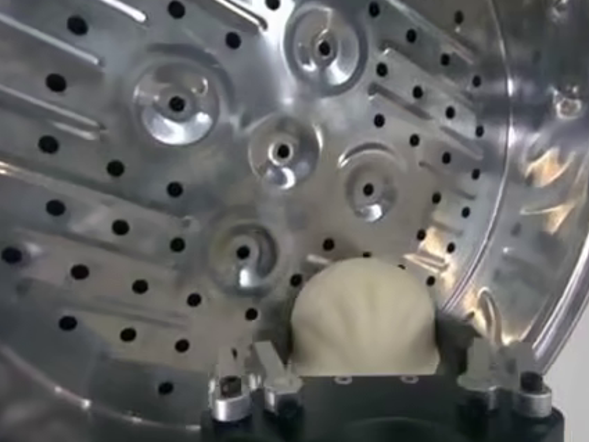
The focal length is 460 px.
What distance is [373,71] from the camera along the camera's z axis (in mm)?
225

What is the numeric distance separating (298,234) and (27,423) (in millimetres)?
133

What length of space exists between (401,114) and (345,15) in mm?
55

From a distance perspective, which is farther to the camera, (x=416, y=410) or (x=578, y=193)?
(x=578, y=193)

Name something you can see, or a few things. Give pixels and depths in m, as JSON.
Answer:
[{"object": "perforated tray", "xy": [175, 173], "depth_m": 0.204}]

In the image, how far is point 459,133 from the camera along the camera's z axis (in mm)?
245

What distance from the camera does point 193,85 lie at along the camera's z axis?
199 millimetres

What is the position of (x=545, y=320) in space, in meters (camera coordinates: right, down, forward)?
(0.137, 0.054, 0.234)

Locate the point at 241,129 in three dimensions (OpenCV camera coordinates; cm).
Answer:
(-2.3, -4.1, 21.0)

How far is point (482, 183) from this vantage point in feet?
0.821

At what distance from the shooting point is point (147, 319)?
212 millimetres

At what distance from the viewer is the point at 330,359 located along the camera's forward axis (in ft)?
0.685

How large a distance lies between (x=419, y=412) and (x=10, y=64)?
0.188m

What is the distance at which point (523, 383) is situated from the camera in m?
0.150

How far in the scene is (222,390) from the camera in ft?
0.500

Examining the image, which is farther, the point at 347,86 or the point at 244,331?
the point at 244,331

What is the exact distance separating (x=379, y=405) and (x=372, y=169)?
0.124m
